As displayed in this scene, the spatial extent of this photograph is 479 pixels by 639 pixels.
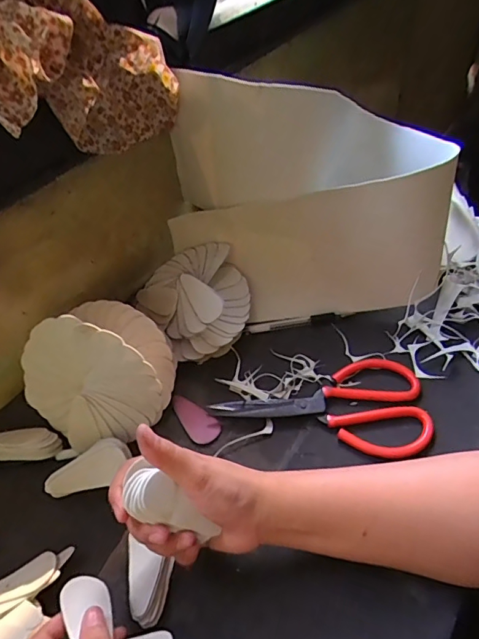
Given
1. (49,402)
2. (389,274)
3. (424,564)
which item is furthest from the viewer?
(389,274)

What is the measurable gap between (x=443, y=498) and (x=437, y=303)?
247 mm

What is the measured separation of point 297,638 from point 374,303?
13.22 inches

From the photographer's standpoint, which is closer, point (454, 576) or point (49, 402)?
point (454, 576)

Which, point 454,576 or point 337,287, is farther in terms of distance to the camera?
point 337,287

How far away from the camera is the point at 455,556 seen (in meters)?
0.308

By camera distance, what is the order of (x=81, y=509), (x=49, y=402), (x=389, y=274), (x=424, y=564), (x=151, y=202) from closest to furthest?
1. (x=424, y=564)
2. (x=81, y=509)
3. (x=49, y=402)
4. (x=389, y=274)
5. (x=151, y=202)

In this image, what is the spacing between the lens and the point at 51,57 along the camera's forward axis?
1.169ft

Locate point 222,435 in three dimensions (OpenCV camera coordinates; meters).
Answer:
(-0.017, 0.114, 0.437)

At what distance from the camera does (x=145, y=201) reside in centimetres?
54.7

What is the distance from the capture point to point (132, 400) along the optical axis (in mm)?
410

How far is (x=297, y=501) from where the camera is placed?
317 mm

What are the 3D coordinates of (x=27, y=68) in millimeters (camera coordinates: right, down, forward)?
(-150, -178, 317)

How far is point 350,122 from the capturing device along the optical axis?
53.7 centimetres

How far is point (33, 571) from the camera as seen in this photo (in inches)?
13.93

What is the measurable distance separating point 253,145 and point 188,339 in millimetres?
241

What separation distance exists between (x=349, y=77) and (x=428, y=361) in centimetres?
60.9

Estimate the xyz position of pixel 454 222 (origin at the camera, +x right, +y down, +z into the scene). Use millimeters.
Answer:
(259, -116, 536)

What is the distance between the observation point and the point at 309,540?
320 mm

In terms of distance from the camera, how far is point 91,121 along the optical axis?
0.453 m

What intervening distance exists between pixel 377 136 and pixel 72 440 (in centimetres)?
50.4

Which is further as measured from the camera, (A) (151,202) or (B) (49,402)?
(A) (151,202)

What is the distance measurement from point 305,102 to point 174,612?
489 mm
